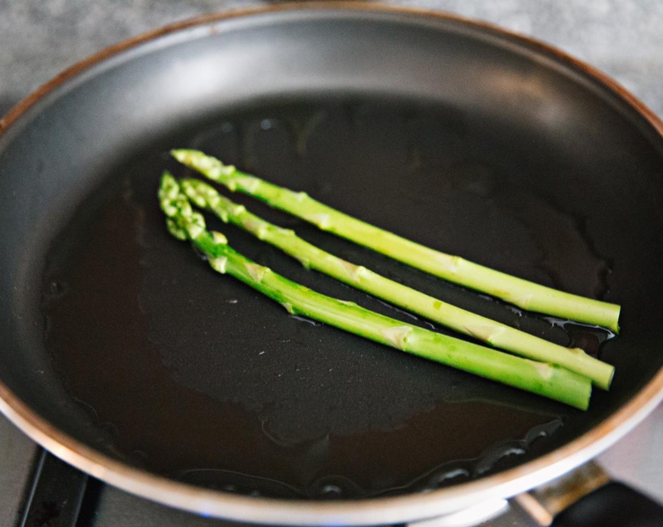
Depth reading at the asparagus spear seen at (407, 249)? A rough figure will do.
Somewhere near 343 mm.
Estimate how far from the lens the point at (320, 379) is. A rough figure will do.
Approximately 320 mm.
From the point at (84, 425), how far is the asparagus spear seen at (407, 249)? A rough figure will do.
Looks like 122 mm.
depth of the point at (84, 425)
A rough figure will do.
Around 311 mm.
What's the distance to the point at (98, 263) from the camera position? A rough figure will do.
355 mm or so.
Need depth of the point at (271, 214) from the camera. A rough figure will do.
Estimated at 371 mm.
